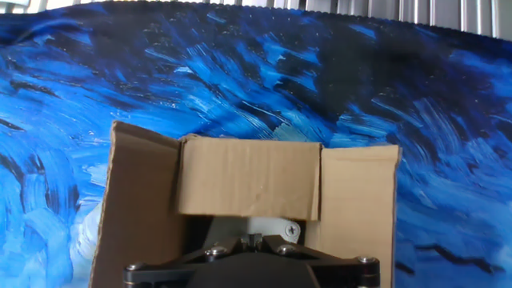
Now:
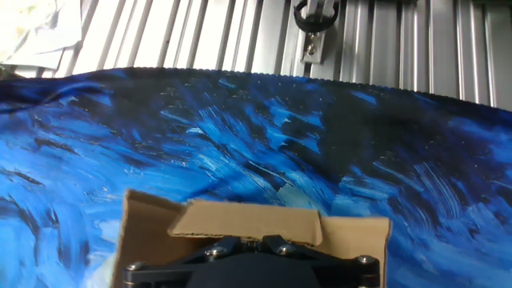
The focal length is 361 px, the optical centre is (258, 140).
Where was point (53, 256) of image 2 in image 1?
[41, 202]
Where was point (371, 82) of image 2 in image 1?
[370, 14]
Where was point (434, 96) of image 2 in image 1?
[435, 28]
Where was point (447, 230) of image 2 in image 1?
[446, 165]
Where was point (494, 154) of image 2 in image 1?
[495, 88]
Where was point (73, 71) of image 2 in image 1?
[47, 6]
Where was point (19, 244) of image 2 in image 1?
[4, 192]
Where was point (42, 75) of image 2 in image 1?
[13, 11]
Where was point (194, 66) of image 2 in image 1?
[179, 0]
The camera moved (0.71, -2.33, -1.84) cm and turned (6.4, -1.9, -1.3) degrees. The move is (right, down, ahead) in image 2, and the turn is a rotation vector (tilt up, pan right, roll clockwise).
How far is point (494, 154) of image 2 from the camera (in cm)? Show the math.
In image 1: (495, 88)
Lens distortion: small
Without the rotation = (495, 88) rotated by (-6.4, 1.9, 1.3) degrees = (511, 134)
Parallax in y = 134 − 154 = -20 px
Pixels from centre = 134 − 140 = -6 px
Depth = (focal length × move down − pixels from centre × move ahead) ÷ parallax = (361 × (-2.33) − (-6) × (-1.84)) ÷ (-20) = (-841.13 − 11.04) ÷ (-20) = -852.17 ÷ (-20) = 42.6 cm
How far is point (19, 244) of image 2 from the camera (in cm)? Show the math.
In image 1: (4, 192)
Lens distortion: small
Without the rotation = (4, 192) rotated by (-6.4, 1.9, 1.3) degrees = (15, 227)
Parallax in y = 227 − 244 = -17 px
Pixels from centre = 227 − 140 = 87 px
Depth = (focal length × move down − pixels from centre × move ahead) ÷ parallax = (361 × (-2.33) − 87 × (-1.84)) ÷ (-17) = (-841.13 − (-160.08)) ÷ (-17) = -681.05 ÷ (-17) = 40.1 cm
